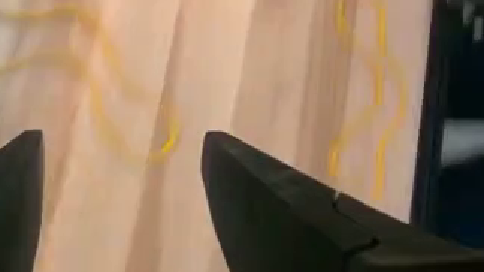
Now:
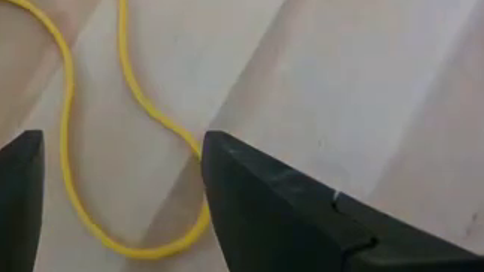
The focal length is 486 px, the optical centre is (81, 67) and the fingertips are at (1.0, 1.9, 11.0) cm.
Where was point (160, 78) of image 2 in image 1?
[133, 77]
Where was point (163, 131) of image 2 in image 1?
[142, 105]
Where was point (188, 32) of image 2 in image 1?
[139, 48]
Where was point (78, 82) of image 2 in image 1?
[95, 93]
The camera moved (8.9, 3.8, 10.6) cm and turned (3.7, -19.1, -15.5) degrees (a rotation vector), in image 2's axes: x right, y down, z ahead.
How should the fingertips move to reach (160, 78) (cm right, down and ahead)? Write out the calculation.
Same point in image 1: (133, 77)
Lens distortion: small
Corrected for the turn = (133, 77) rotated by (-3.7, 19.1, 15.5) degrees = (298, 149)
Shift in x = 298 - 160 = 138 px
Pixels from centre = 298 - 81 = 217 px
Depth = (focal length * move right - pixels from centre * move ahead) / shift = (486 * 8.9 - 217 * 10.6) / 138 = (4325.4 - 2300.2) / 138 = 2025.2 / 138 = 14.7 cm
Right of the camera = (x - centre x) * depth / focal length = (160 - 81) * 14.7 / 486 = 2.4 cm
Down from the camera = (y - centre y) * depth / focal length = (78 - 67) * 14.7 / 486 = 0.3 cm
From the fingertips = (right, down, depth) - fingertips = (2.4, 0.3, 14.7) - (1.0, 1.9, 11.0) = (1.4, -1.6, 3.7) cm
Is that point where the fingertips would close? no
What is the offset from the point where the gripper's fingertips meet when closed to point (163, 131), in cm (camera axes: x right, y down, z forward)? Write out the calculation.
Same point in image 1: (142, 105)
Lens distortion: small
Corrected for the turn = (142, 105) rotated by (-3.7, 19.1, 15.5) degrees = (301, 182)
Shift in x = 301 - 163 = 138 px
Pixels from centre = 301 - 81 = 220 px
Depth = (focal length * move right - pixels from centre * move ahead) / shift = (486 * 8.9 - 220 * 10.6) / 138 = (4325.4 - 2332) / 138 = 1993.4 / 138 = 14.4 cm
Right of the camera = (x - centre x) * depth / focal length = (163 - 81) * 14.4 / 486 = 2.4 cm
Down from the camera = (y - centre y) * depth / focal length = (131 - 67) * 14.4 / 486 = 1.9 cm
From the fingertips = (right, down, depth) - fingertips = (2.4, 1.9, 14.4) - (1.0, 1.9, 11.0) = (1.4, 0.0, 3.4) cm
Is that point where the fingertips would close? no
